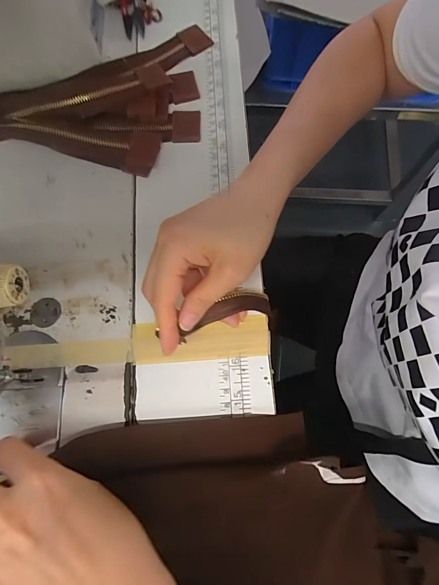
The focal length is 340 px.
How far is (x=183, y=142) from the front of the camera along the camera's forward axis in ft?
1.047

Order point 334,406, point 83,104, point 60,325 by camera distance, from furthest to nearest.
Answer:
point 334,406 → point 83,104 → point 60,325

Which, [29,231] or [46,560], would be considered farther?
[29,231]

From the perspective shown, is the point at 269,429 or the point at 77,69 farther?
the point at 77,69

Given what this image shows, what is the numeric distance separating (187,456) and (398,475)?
245 mm

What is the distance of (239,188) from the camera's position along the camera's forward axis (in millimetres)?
224

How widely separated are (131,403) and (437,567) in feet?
2.695

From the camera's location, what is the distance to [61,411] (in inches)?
10.43

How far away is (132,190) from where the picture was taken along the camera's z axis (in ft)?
1.014

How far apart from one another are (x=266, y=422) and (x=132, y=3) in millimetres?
438

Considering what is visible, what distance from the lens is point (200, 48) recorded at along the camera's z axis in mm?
342

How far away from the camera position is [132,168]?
30.9 cm

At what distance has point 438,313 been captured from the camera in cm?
17.3

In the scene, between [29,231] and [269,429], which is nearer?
[269,429]

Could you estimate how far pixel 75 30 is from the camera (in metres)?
0.291

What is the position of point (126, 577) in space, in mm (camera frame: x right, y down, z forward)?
(-45, 138, 177)

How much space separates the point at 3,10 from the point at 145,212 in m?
0.177

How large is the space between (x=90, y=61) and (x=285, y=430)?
14.68 inches

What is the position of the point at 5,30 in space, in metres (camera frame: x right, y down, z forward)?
(-0.168, -0.207, 0.264)

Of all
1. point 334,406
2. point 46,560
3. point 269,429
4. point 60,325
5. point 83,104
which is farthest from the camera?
point 334,406

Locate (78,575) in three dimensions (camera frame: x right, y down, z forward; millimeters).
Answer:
(-67, 135, 175)

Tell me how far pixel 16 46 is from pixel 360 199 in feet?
3.032

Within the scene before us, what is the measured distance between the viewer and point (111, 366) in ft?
0.894
